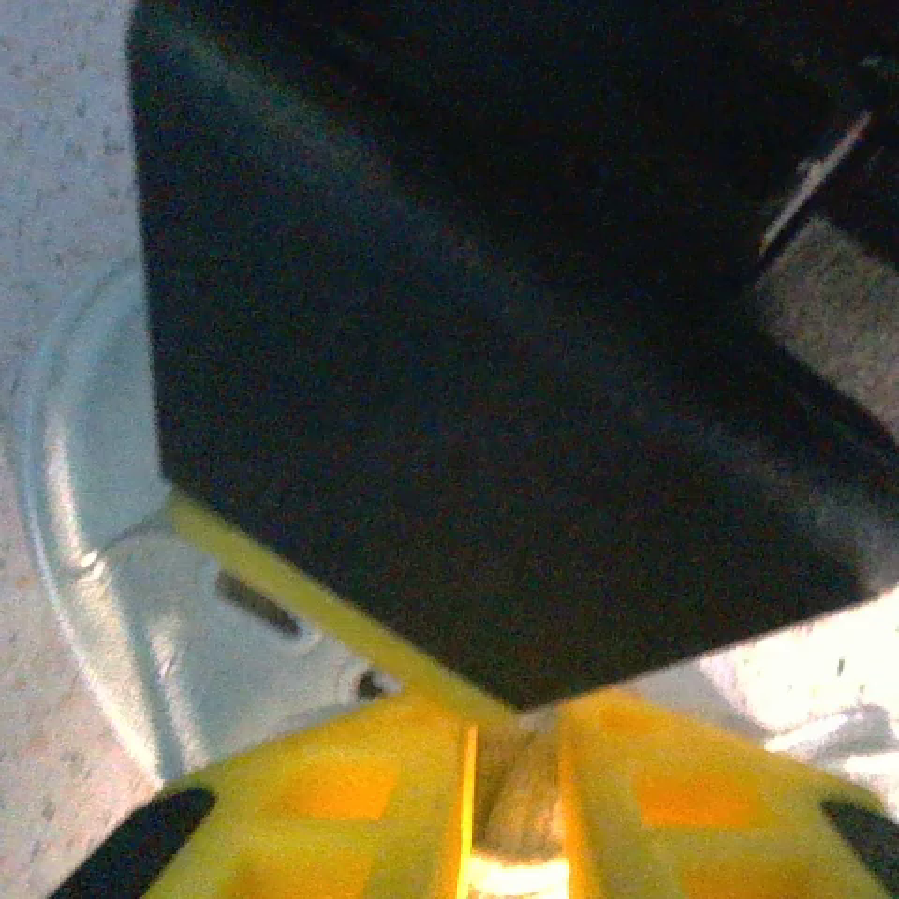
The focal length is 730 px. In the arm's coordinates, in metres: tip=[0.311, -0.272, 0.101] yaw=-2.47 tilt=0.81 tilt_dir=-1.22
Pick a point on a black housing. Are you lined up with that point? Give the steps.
Black housing: pixel (474, 375)
Spot straight below the gripper: (406, 689)
Offset right in the picture ≈ -0.020 m, after correcting for the viewing angle (in raw pixels, the point is right of the landing spot)
Offset up in the picture ≈ 0.023 m
Picture right, in the arm's axes = (cos(yaw), sin(yaw)) = (cos(-2.47), sin(-2.47)) = (-0.783, -0.622)
Picture up, in the arm's axes = (-sin(yaw), cos(yaw)) = (0.622, -0.783)
Move = offset right · picture right + offset up · picture up = -0.020 · (-0.783, -0.622) + 0.023 · (0.622, -0.783) = (0.030, -0.006) m
New position = tip + move = (0.311, -0.272) + (0.030, -0.006) = (0.341, -0.278) m
Distance to move = √(0.030² + (-0.006)²) = 0.031 m
Lined up (within 0.02 m)? 0.031 ≥ 0.02, so no
